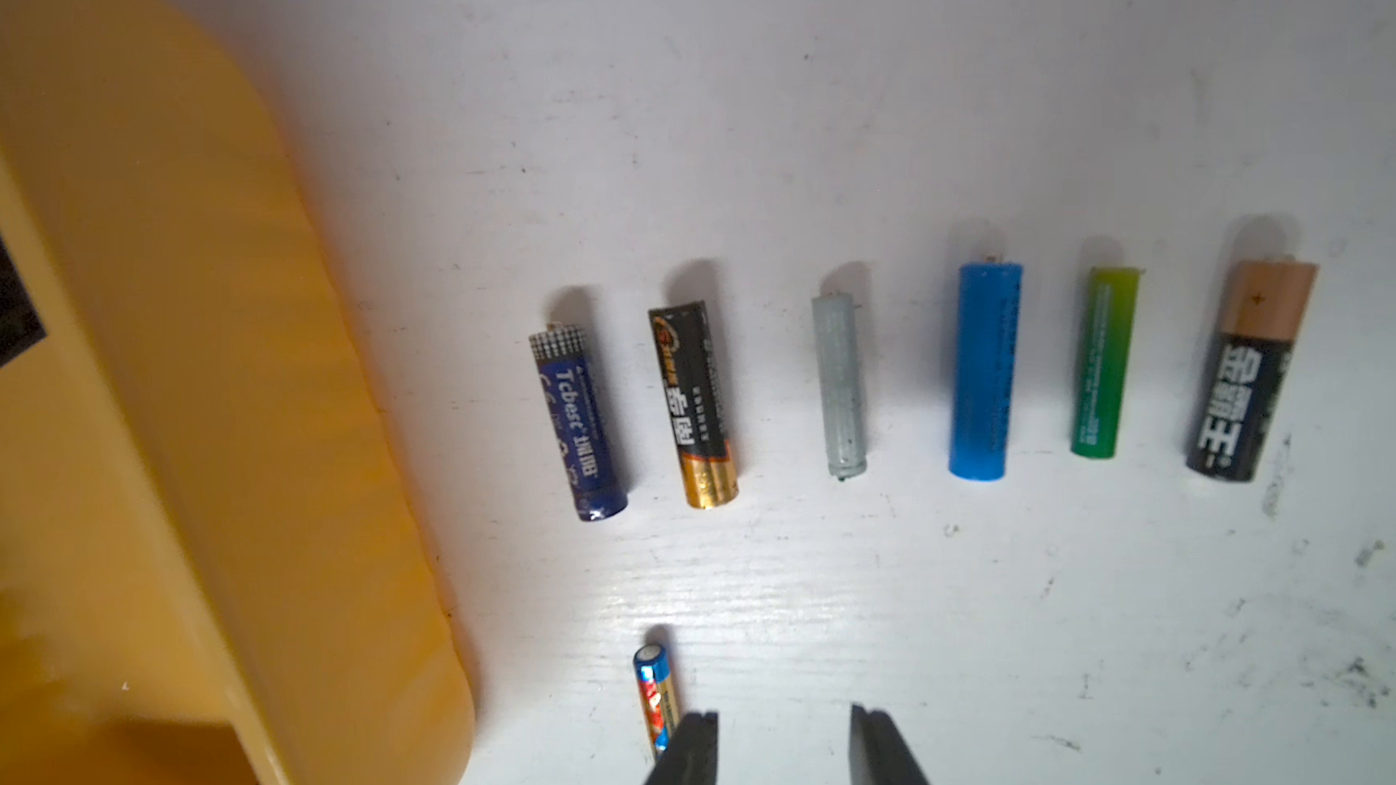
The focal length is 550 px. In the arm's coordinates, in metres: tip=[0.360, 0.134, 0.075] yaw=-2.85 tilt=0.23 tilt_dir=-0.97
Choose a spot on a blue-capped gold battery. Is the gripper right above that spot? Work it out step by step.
Blue-capped gold battery: at (654, 678)
Going straight down, the gripper lands at: (794, 563)
Error right in the image ≈ -0.040 m
Error up in the image ≈ -0.032 m
Image right, in the arm's axes = (cos(yaw), sin(yaw)) = (cos(-2.85), sin(-2.85)) = (-0.958, -0.287)
Image up, in the arm's axes = (-sin(yaw), cos(yaw)) = (0.287, -0.958)
Move = error right × image right + error up × image up = -0.040 × (-0.958, -0.287) + (-0.032) × (0.287, -0.958) = (0.029, 0.042) m
New position = tip + move = (0.360, 0.134) + (0.029, 0.042) = (0.389, 0.176) m
Distance to move = √(0.029² + 0.042²) = 0.051 m
Lined up (within 0.02 m)? 0.051 ≥ 0.02, so no
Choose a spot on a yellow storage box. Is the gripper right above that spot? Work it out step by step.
Yellow storage box: at (237, 708)
Going straight down, the gripper lands at: (794, 563)
Error right in the image ≈ -0.099 m
Error up in the image ≈ 0.001 m
Image right, in the arm's axes = (cos(yaw), sin(yaw)) = (cos(-2.85), sin(-2.85)) = (-0.958, -0.287)
Image up, in the arm's axes = (-sin(yaw), cos(yaw)) = (0.287, -0.958)
Move = error right × image right + error up × image up = -0.099 × (-0.958, -0.287) + 0.001 × (0.287, -0.958) = (0.095, 0.027) m
New position = tip + move = (0.360, 0.134) + (0.095, 0.027) = (0.455, 0.161) m
Distance to move = √(0.095² + 0.027²) = 0.099 m
Lined up (within 0.02 m)? 0.099 ≥ 0.02, so no
